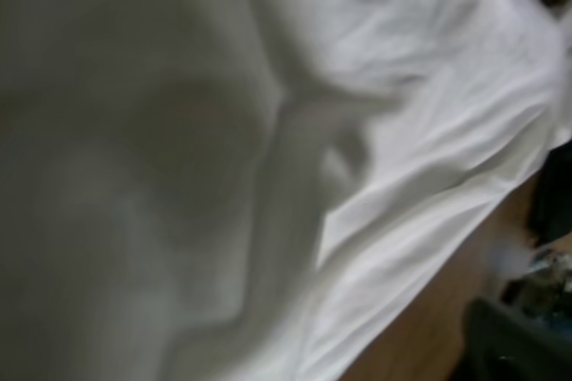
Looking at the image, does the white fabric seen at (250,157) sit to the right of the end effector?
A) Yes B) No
B
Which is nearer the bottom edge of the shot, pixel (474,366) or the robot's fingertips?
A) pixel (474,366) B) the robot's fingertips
A
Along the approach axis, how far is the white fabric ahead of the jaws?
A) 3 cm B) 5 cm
A
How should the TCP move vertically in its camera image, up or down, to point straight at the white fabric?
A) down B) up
B
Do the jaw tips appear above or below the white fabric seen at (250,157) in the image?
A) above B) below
B
